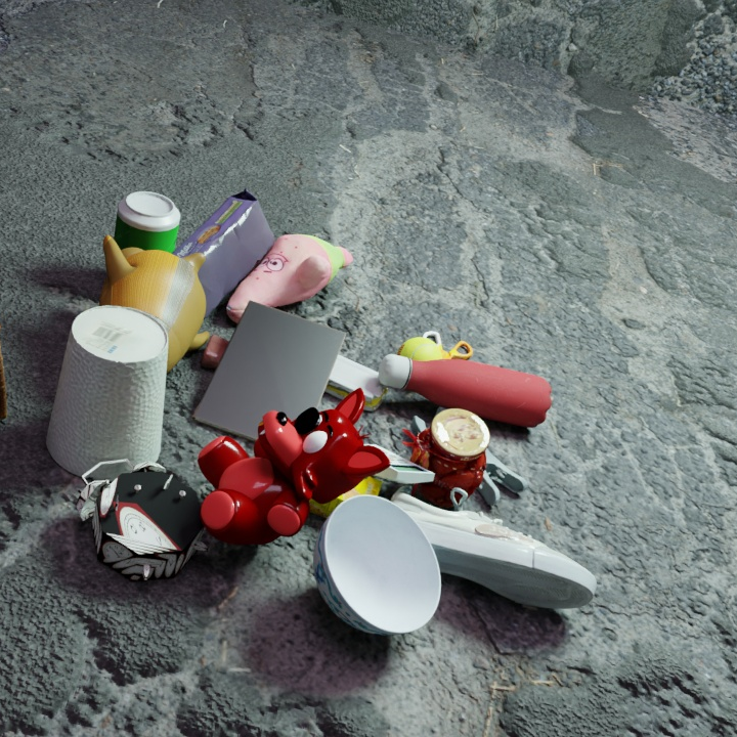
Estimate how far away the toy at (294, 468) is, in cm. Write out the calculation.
Edges: (202, 521), (380, 449)
Real size parallel to the image plane ≈ 20.5 cm
Size in the image = √((380 − 202)² + (521 − 449)²) = 192 px
Focal length ≈ 940 px
Distance = focal length × real size ÷ size in the image = 940 × 20.5 ÷ 192 = 100.4 cm
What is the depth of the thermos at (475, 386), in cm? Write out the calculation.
Edges: (379, 366), (551, 405)
Real size parallel to the image plane ≈ 24.0 cm
Size in the image = √((551 − 379)² + (405 − 366)²) = 176 px
Distance = focal length × real size ÷ size in the image = 940 × 24.0 ÷ 176 = 128.2 cm
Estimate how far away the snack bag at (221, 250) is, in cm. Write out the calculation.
Edges: (245, 191), (207, 313)
Real size parallel to the image plane ≈ 18.6 cm
Size in the image = √((245 − 207)² + (313 − 191)²) = 128 px
Distance = focal length × real size ÷ size in the image = 940 × 18.6 ÷ 128 = 136.6 cm
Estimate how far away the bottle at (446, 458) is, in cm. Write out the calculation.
Edges: (446, 408), (446, 509)
Real size parallel to the image plane ≈ 12.0 cm
Size in the image = 509 − 408 = 101 px
Distance = focal length × real size ÷ size in the image = 940 × 12.0 ÷ 101 = 111.7 cm
